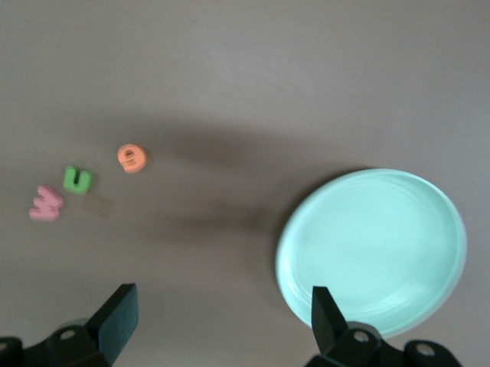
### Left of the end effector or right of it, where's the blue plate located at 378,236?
Right

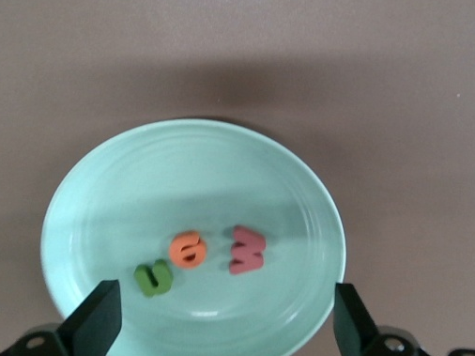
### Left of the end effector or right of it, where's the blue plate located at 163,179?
Left

